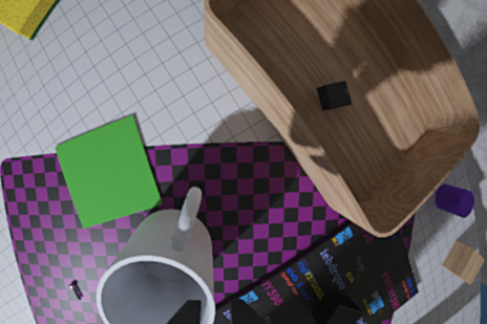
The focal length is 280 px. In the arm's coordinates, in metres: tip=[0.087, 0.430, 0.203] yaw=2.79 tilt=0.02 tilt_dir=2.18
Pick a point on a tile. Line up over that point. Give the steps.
Tile: at (108, 173)
Where the gripper would land: (211, 227)
Offset right in the image ≈ -0.098 m
Offset up in the image ≈ 0.057 m
Image right, in the arm's axes = (cos(yaw), sin(yaw)) = (cos(2.79), sin(2.79)) = (-0.939, 0.344)
Image up, in the arm's axes = (-sin(yaw), cos(yaw)) = (-0.344, -0.939)
Move = offset right × image right + offset up × image up = -0.098 × (-0.939, 0.344) + 0.057 × (-0.344, -0.939) = (0.072, -0.087) m
Goal = tip + move = (0.087, 0.430) + (0.072, -0.087) = (0.159, 0.343) m
Distance to move = √(0.072² + (-0.087)²) = 0.113 m
Already lined up (within 0.02 m)? 0.113 ≥ 0.02, so no
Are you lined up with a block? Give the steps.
Block: at (336, 314)
Where the gripper would land: (211, 227)
Offset right in the image ≈ 0.123 m
Offset up in the image ≈ -0.083 m
Image right, in the arm's axes = (cos(yaw), sin(yaw)) = (cos(2.79), sin(2.79)) = (-0.939, 0.344)
Image up, in the arm's axes = (-sin(yaw), cos(yaw)) = (-0.344, -0.939)
Move = offset right × image right + offset up × image up = 0.123 × (-0.939, 0.344) + (-0.083) × (-0.344, -0.939) = (-0.087, 0.120) m
Goal = tip + move = (0.087, 0.430) + (-0.087, 0.120) = (0.000, 0.550) m
Distance to move = √((-0.087)² + 0.120²) = 0.148 m
Lined up (within 0.02 m)? 0.148 ≥ 0.02, so no
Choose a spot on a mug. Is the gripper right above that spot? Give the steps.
Mug: at (157, 283)
Where the gripper would land: (211, 227)
Offset right in the image ≈ -0.055 m
Offset up in the image ≈ -0.054 m
Image right, in the arm's axes = (cos(yaw), sin(yaw)) = (cos(2.79), sin(2.79)) = (-0.939, 0.344)
Image up, in the arm's axes = (-sin(yaw), cos(yaw)) = (-0.344, -0.939)
Move = offset right × image right + offset up × image up = -0.055 × (-0.939, 0.344) + (-0.054) × (-0.344, -0.939) = (0.070, 0.032) m
Goal = tip + move = (0.087, 0.430) + (0.070, 0.032) = (0.157, 0.462) m
Distance to move = √(0.070² + 0.032²) = 0.077 m
Lined up (within 0.02 m)? 0.077 ≥ 0.02, so no
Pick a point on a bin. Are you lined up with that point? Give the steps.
Bin: at (386, 84)
Where the gripper would land: (211, 227)
Offset right in the image ≈ 0.188 m
Offset up in the image ≈ 0.149 m
Image right, in the arm's axes = (cos(yaw), sin(yaw)) = (cos(2.79), sin(2.79)) = (-0.939, 0.344)
Image up, in the arm's axes = (-sin(yaw), cos(yaw)) = (-0.344, -0.939)
Move = offset right × image right + offset up × image up = 0.188 × (-0.939, 0.344) + 0.149 × (-0.344, -0.939) = (-0.228, -0.075) m
Goal = tip + move = (0.087, 0.430) + (-0.228, -0.075) = (-0.141, 0.355) m
Distance to move = √((-0.228)² + (-0.075)²) = 0.240 m
Lined up (within 0.02 m)? 0.240 ≥ 0.02, so no
